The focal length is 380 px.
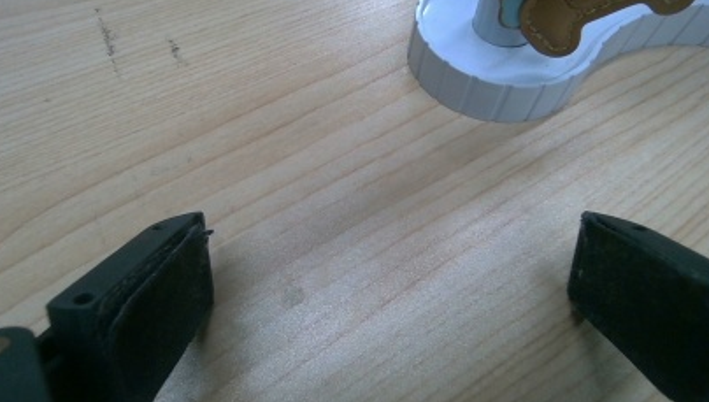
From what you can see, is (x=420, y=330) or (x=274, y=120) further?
(x=274, y=120)

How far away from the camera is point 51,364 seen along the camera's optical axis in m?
0.05

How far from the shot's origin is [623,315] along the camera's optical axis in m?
0.07

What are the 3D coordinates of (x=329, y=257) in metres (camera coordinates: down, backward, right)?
(0.015, -0.099, -0.007)

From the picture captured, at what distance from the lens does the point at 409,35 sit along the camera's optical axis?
139mm

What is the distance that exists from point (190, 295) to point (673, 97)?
0.15 metres

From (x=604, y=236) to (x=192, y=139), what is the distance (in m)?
0.11

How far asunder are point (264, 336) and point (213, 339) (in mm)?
12

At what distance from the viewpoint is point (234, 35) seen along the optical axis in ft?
0.45

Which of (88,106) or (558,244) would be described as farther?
(88,106)

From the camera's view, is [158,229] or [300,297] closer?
[158,229]

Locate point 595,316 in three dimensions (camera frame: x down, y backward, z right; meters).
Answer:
(0.024, -0.080, 0.050)

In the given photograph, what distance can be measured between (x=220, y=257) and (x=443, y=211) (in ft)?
0.20

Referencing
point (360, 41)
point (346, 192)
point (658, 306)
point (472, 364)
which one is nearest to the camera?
point (658, 306)

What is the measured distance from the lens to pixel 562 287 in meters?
0.10

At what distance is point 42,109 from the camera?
122 mm

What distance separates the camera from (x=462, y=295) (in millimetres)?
95

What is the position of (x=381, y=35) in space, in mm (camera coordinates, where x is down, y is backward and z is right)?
(-60, -139, 10)

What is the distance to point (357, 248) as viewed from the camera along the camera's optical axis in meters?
0.10

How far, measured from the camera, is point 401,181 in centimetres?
11.0

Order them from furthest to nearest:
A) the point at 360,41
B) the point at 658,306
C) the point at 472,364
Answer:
1. the point at 360,41
2. the point at 472,364
3. the point at 658,306

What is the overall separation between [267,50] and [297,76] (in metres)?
0.02

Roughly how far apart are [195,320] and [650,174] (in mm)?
127
